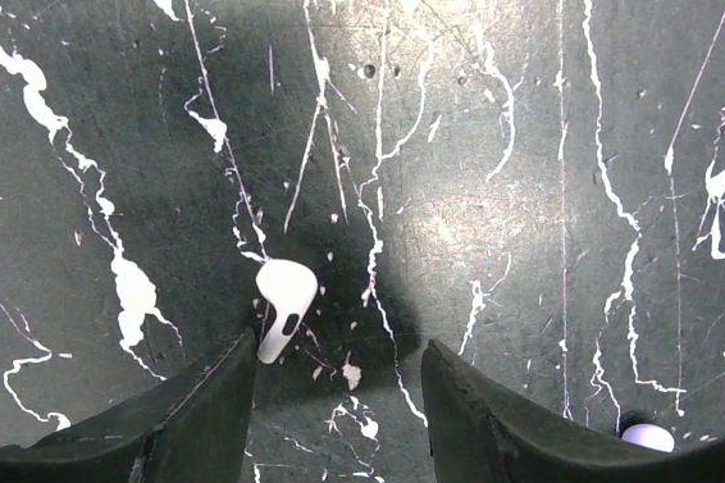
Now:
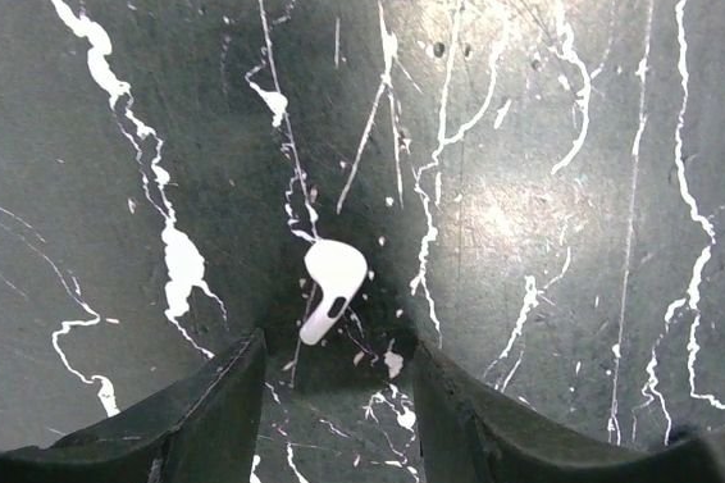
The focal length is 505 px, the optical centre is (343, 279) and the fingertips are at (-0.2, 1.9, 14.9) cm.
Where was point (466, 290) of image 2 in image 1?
[416, 298]
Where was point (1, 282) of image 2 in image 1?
out of view
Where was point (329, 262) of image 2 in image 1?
[280, 281]
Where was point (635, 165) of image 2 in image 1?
[562, 169]
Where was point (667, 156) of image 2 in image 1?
[590, 159]
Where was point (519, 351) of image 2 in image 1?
[472, 353]
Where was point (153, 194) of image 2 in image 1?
[98, 225]
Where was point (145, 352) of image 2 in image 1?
[101, 385]
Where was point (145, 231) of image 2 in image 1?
[93, 263]
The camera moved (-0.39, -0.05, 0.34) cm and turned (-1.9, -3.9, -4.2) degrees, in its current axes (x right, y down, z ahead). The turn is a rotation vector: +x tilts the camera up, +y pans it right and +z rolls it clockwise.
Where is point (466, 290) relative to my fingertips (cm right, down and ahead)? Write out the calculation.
Same point in image 1: (416, 298)
Lens distortion: small
With the camera's turn undone = (416, 298) rotated by (1.9, 3.9, 4.2) degrees = (450, 288)
Disparity in x = 450 - 466 = -16 px
Pixels from centre = 450 - 343 = 107 px
Depth = (focal length * move right - pixels from centre * move ahead) / disparity = (505 * (-0.39) - 107 * 0.34) / (-16) = (-196.95 - 36.38) / (-16) = -233.33 / (-16) = 14.6 cm
Right of the camera = (x - centre x) * depth / focal length = (466 - 343) * 14.6 / 505 = 3.6 cm
Down from the camera = (y - centre y) * depth / focal length = (290 - 279) * 14.6 / 505 = 0.3 cm
Offset = (right, down, depth) - fingertips = (3.6, 0.3, 14.6) - (-0.2, 1.9, 14.9) = (3.8, -1.6, -0.3) cm
Between the fingers? maybe
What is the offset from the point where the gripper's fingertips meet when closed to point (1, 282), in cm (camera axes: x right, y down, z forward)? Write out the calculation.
Same point in image 1: out of view, so can't triangulate
Depth by eye: about 14.3 cm
Right of the camera = (x - centre x) * depth / focal length = (1 - 343) * 14.3 / 505 = -9.7 cm
Down from the camera = (y - centre y) * depth / focal length = (282 - 279) * 14.3 / 505 = 0.1 cm
Offset = (right, down, depth) - fingertips = (-9.7, 0.1, 14.3) - (-0.2, 1.9, 14.9) = (-9.5, -1.8, -0.6) cm
Between the fingers? no
